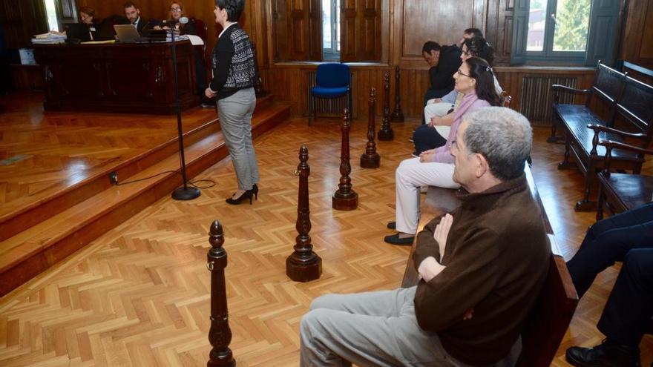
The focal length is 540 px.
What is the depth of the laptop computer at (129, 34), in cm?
645.7
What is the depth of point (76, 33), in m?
7.156
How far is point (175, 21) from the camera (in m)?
4.293
